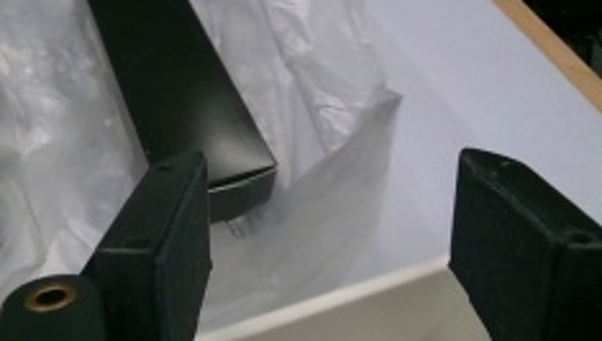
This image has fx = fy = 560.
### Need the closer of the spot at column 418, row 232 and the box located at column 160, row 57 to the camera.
The box located at column 160, row 57.

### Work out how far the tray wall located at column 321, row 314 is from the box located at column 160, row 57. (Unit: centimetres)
13.6 centimetres.

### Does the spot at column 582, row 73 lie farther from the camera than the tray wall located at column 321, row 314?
Yes.

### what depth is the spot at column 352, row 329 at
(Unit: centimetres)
19.2 centimetres.

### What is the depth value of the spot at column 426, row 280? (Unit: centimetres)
18.5 centimetres.

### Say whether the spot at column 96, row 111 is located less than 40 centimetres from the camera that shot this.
Yes.

